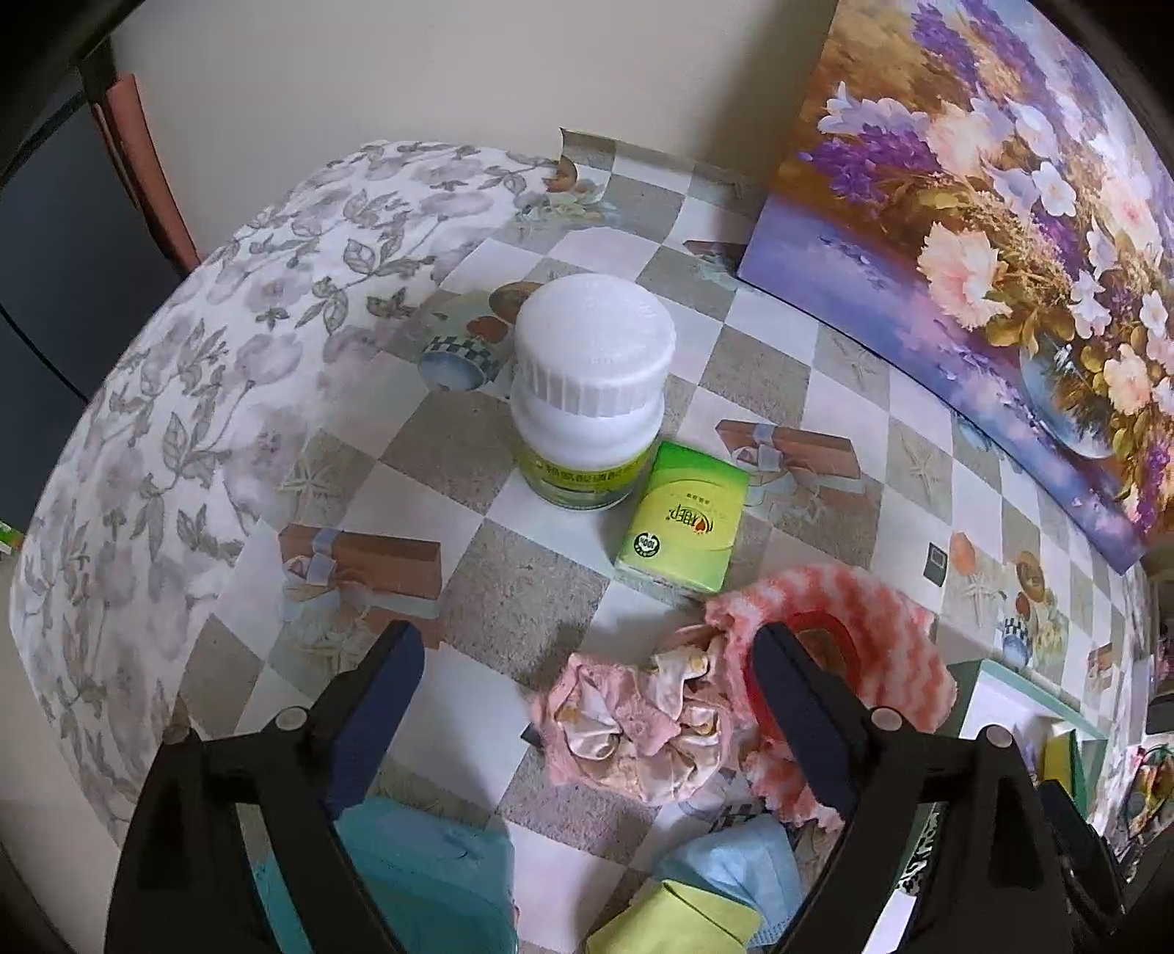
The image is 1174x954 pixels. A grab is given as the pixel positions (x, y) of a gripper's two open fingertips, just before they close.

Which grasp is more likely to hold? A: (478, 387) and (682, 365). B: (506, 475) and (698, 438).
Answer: A

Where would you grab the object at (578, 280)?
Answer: [[485, 375], [685, 398]]

